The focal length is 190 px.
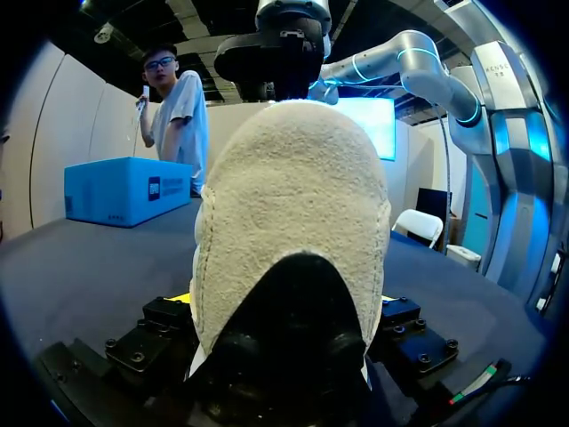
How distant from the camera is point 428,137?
6.952 feet

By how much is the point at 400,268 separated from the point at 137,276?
0.341 m

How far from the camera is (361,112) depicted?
155.2 cm

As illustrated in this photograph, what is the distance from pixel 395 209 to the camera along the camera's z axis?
84.71 inches

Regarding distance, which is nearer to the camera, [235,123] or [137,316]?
[137,316]

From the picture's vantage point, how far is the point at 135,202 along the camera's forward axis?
0.295 meters

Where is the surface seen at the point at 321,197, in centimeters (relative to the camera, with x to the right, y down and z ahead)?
(1.1, -0.6, 5.5)

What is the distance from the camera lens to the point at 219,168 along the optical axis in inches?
2.38

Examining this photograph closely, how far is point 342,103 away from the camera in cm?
162.9

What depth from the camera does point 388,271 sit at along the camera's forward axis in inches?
8.77

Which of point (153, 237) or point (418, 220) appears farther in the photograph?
point (418, 220)

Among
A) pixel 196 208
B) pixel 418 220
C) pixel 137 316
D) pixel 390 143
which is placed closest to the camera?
pixel 137 316

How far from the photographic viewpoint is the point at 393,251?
0.305m

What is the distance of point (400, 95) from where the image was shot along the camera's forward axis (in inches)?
98.98

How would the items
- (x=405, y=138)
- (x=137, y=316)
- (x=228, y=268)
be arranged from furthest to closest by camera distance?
(x=405, y=138)
(x=137, y=316)
(x=228, y=268)

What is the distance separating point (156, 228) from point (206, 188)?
0.338 meters

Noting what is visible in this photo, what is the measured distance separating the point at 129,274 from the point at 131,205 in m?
0.207

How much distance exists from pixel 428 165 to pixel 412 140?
1.770 ft

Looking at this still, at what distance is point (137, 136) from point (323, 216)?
2.752 m

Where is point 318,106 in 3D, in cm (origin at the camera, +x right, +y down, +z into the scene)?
(1.3, -4.0, 5.8)

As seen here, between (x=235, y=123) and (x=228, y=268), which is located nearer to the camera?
(x=228, y=268)

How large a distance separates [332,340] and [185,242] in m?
0.277

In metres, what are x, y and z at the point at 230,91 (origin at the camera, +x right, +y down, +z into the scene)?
(-1.282, -3.103, 3.732)
